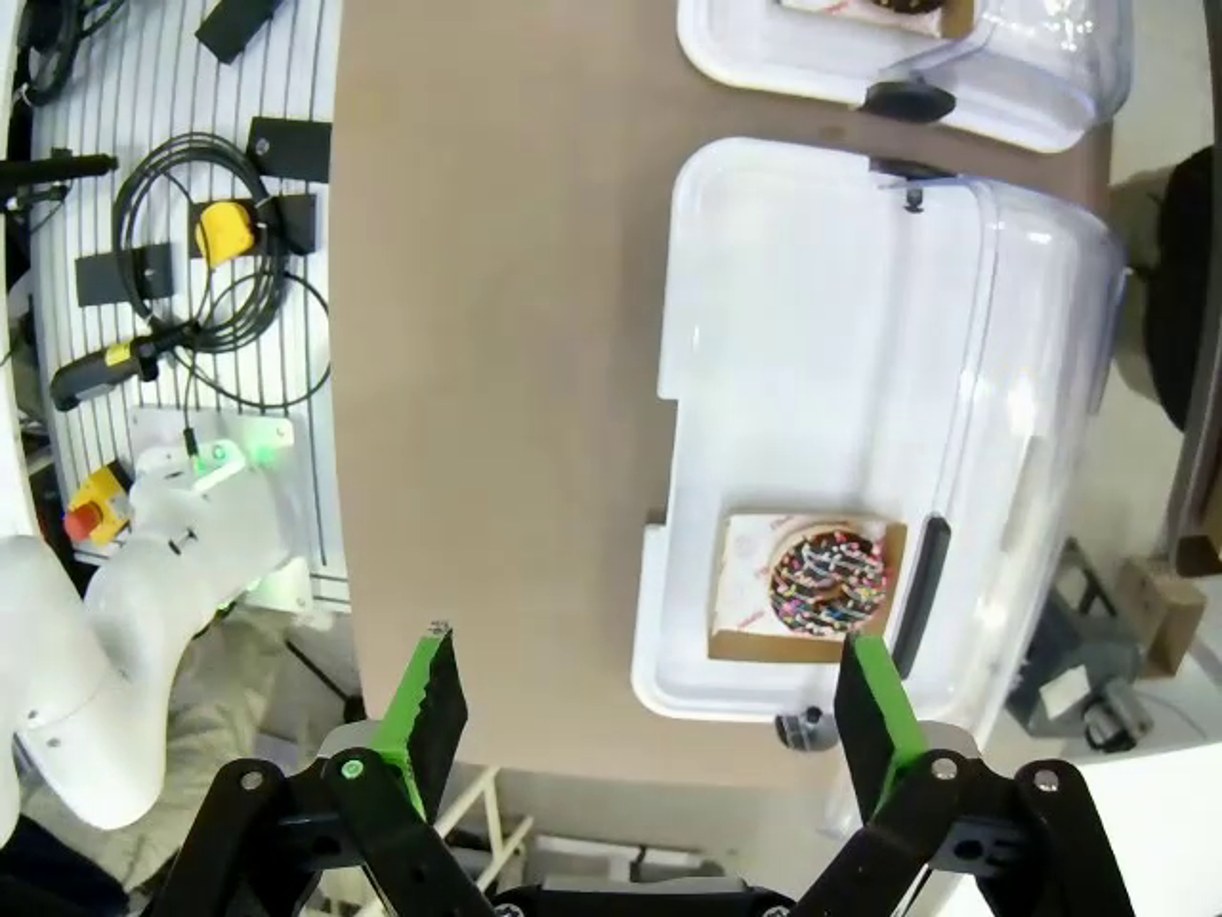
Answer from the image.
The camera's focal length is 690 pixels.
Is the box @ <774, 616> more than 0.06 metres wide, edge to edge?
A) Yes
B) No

A

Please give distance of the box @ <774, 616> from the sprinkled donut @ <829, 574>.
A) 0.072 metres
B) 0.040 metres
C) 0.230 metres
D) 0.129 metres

A

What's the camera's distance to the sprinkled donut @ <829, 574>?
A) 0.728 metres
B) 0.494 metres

B

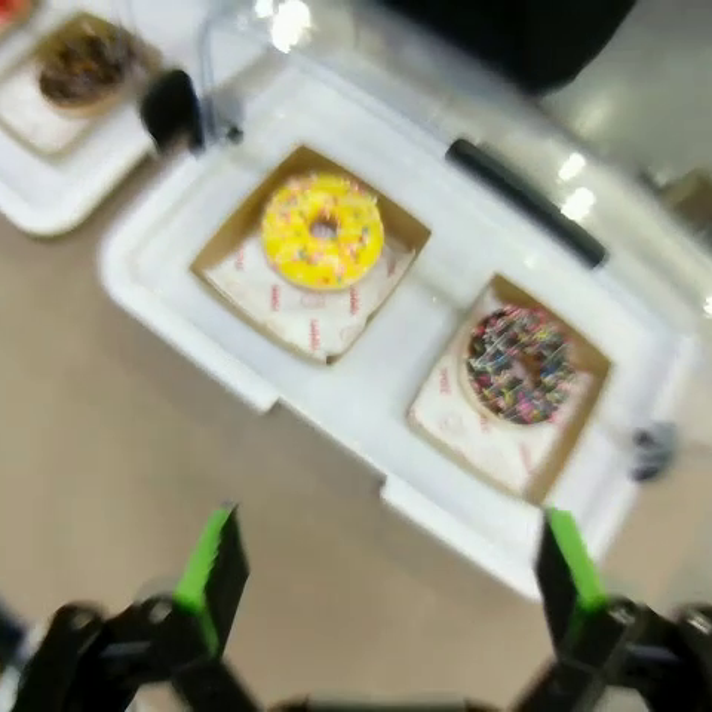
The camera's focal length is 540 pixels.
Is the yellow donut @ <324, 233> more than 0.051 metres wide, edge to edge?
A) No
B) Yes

B

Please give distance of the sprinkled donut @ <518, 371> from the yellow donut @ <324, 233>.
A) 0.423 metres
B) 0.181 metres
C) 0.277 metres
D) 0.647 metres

B

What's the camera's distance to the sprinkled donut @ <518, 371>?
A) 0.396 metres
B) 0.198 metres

A

